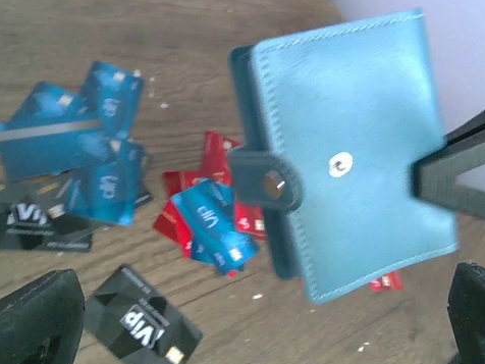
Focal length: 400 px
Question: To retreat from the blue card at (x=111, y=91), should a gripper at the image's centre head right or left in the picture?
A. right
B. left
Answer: A

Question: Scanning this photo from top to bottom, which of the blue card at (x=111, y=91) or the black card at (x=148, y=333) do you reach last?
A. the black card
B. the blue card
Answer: A

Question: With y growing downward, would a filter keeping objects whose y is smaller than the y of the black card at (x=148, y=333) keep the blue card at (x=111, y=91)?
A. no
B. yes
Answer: B

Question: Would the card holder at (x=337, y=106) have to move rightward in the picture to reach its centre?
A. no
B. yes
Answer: A

